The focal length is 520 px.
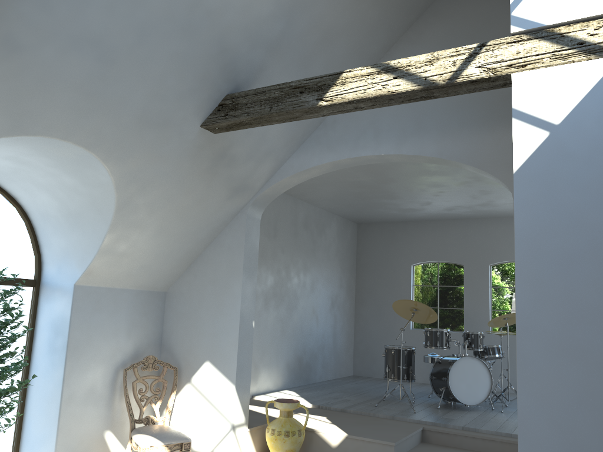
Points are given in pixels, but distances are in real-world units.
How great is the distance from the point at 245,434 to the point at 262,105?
327 centimetres

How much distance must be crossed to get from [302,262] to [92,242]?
4292mm

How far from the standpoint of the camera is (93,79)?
3350mm

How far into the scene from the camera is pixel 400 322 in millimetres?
9684

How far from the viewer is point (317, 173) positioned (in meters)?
5.28

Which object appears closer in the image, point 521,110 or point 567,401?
point 567,401

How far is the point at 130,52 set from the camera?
336 centimetres

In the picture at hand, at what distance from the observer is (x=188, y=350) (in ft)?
18.0

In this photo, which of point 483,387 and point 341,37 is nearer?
point 341,37

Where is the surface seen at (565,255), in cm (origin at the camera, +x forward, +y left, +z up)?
(274, -138, -16)

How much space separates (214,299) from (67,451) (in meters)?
1.88

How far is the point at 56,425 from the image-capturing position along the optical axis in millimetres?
4567

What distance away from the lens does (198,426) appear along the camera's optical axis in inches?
207

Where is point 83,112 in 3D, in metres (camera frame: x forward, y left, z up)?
(3.49, 1.45, 0.76)

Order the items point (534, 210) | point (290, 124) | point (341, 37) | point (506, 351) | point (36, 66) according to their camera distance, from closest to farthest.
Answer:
point (534, 210) < point (36, 66) < point (341, 37) < point (290, 124) < point (506, 351)

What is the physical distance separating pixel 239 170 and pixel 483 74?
248 cm

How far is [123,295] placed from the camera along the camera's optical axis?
524cm

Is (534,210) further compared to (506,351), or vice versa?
(506,351)

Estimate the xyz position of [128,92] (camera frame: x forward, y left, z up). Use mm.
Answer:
(3569, 1185, 916)

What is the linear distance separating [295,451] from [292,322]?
3.01m

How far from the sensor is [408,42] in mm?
4801

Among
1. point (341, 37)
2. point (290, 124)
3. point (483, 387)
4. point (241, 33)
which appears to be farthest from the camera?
point (483, 387)

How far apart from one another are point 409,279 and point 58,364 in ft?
21.5
